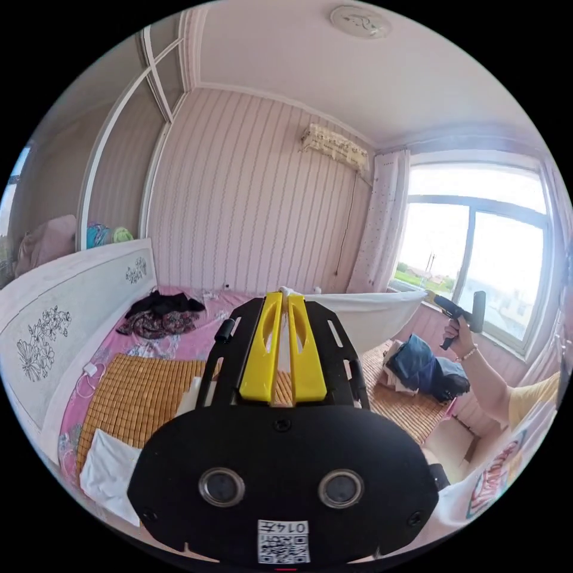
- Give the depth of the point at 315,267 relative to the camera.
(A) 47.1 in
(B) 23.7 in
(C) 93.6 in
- (C) 93.6 in
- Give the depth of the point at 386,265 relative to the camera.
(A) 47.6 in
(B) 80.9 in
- (B) 80.9 in
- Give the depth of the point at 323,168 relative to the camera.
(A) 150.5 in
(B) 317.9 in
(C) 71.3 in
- (C) 71.3 in
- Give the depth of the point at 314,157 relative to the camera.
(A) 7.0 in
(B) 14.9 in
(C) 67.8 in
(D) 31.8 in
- (C) 67.8 in
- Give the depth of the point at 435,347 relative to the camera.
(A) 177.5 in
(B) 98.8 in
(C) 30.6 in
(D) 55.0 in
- (D) 55.0 in
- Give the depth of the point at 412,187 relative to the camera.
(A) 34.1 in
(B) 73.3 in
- (B) 73.3 in
